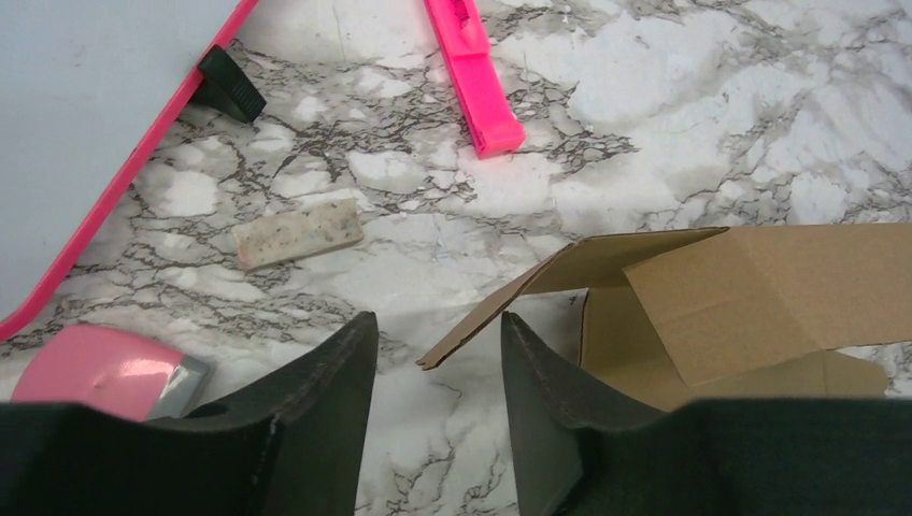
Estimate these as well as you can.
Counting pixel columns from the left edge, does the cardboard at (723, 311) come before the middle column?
no
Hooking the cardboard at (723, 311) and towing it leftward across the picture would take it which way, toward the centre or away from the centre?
toward the centre
